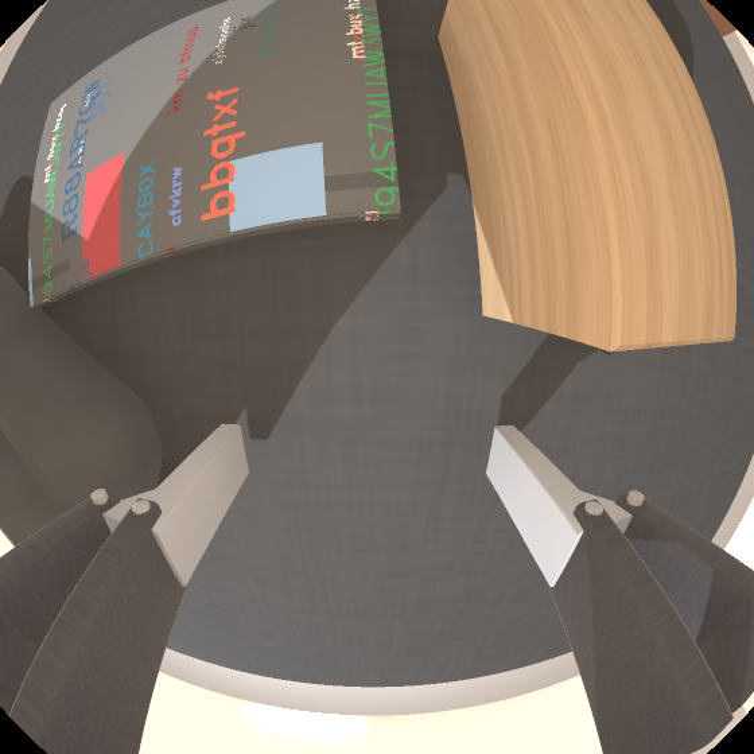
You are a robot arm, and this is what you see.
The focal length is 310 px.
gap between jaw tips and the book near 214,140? Straight-line range from the fingertips to the book near 214,140: 12.2 cm.
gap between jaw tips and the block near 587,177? Straight-line range from the fingertips to the block near 587,177: 9.8 cm.
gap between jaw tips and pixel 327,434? Straight-line range from the fingertips to pixel 327,434: 1.8 cm.
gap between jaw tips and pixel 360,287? Straight-line range from the fingertips to pixel 360,287: 5.6 cm.
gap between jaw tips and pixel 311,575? Straight-line range from the fingertips to pixel 311,575: 8.7 cm.
